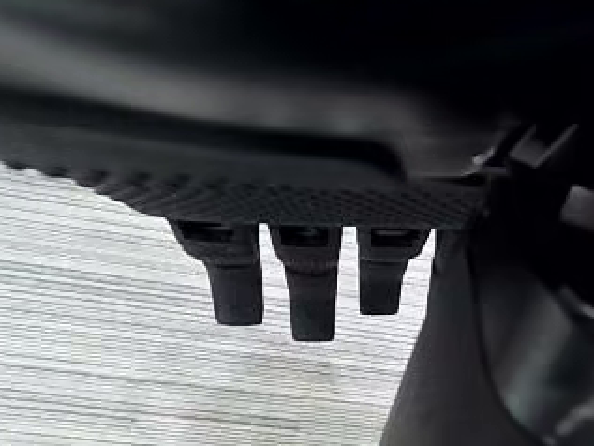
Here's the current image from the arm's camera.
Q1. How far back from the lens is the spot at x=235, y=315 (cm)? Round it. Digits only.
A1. 18

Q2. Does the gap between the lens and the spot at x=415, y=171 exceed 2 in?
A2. Yes

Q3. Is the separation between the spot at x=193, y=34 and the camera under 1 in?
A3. No

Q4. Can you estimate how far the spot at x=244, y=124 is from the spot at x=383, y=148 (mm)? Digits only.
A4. 15

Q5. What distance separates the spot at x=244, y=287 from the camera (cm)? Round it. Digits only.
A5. 16

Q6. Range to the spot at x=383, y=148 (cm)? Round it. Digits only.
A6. 7

